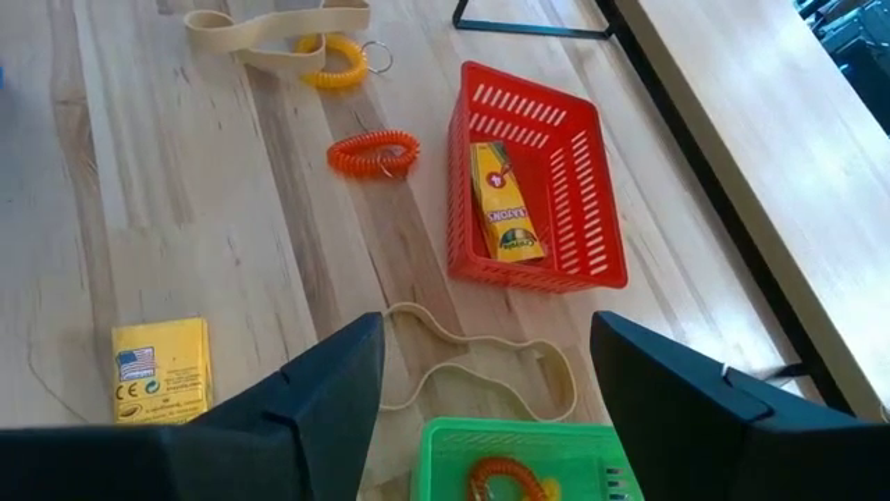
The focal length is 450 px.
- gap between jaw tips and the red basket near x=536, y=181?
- around 27.7 centimeters
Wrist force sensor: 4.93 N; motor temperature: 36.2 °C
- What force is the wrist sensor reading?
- 4.93 N
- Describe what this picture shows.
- A gripper is above a wooden table with a red basket holding a crayon box, a green basket, coiled key rings, beige bands and another yellow box.
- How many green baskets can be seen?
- Just one.
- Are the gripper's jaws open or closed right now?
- The gripper is open.
